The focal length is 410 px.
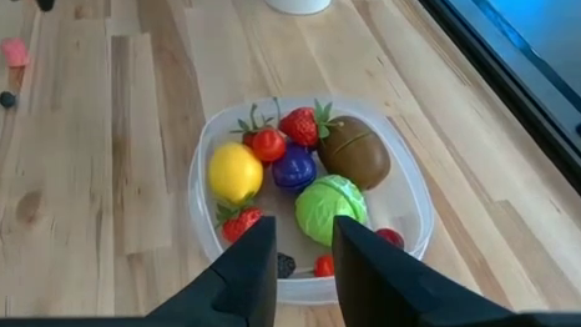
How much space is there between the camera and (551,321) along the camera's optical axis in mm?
37

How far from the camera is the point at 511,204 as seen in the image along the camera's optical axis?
370 millimetres

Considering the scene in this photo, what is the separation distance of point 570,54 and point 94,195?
8.680ft

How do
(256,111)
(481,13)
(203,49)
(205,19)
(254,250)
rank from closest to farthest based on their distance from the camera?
(254,250)
(256,111)
(203,49)
(205,19)
(481,13)

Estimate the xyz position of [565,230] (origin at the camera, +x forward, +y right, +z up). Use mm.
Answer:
(359, 237, -58)

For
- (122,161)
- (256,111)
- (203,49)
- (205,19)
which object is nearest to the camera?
(122,161)

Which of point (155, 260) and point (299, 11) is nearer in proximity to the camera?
point (155, 260)

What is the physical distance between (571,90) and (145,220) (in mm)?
2346

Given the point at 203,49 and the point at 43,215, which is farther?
the point at 203,49

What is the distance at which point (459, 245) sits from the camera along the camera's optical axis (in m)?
0.337

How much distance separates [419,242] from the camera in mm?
325

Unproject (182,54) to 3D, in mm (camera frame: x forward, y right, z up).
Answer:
(451, -122, 123)

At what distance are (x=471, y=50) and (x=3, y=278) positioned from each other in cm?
53.2

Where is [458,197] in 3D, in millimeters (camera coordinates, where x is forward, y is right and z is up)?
(368, 149, -31)

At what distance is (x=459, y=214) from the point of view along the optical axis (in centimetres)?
35.6

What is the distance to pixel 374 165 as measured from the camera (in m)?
0.320

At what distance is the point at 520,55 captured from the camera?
2.219 m

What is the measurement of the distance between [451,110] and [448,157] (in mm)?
71

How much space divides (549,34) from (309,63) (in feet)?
8.163

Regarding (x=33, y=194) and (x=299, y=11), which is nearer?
(x=33, y=194)

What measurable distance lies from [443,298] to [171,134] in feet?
1.130

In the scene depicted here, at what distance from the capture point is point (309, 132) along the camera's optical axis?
0.332 meters

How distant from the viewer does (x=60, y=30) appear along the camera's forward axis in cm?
45.5
